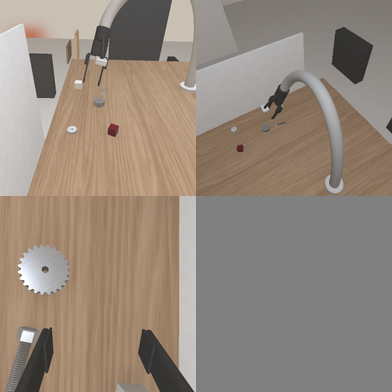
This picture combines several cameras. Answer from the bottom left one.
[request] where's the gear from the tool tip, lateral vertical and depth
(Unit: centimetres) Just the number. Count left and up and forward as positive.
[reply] [4.8, 4.7, 6.2]
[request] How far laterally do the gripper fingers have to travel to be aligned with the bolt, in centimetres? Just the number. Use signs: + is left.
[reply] 7.0
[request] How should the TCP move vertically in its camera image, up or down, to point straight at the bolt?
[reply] down
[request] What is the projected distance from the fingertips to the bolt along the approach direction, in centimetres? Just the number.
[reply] 2.8
